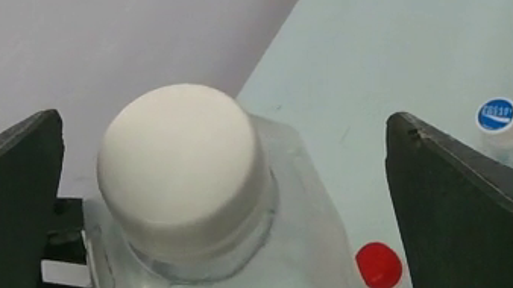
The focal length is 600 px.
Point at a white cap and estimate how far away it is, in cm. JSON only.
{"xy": [184, 176], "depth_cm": 13.2}
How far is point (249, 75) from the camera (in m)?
1.045
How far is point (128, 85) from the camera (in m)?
0.915
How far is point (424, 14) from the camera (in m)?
0.790
